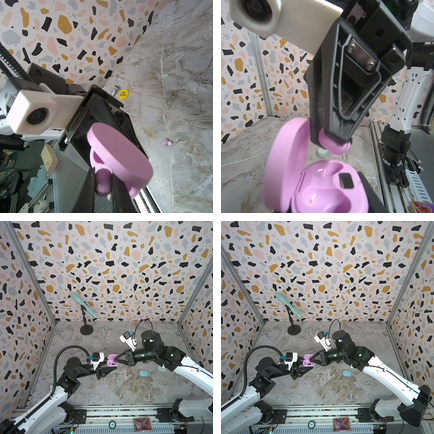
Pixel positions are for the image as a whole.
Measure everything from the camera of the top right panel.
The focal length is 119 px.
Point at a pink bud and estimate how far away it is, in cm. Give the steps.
Position in the image: (333, 145)
Edges: (318, 136), (346, 151)
Span in pixels = √((346 - 318)² + (151 - 136)²) = 32 px
Physical span ≈ 2.0 cm
Distance = focal length · physical span / span in pixels = 119 · 2.0 / 32 = 7.4 cm
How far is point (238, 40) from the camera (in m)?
0.620
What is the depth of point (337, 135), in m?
0.071
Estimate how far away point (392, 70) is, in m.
0.108
